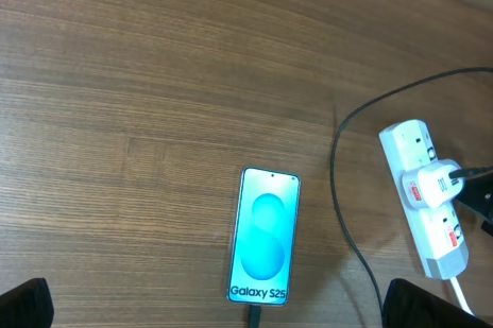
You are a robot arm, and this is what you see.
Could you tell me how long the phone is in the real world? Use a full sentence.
The longest measurement of the phone is around 145 millimeters.

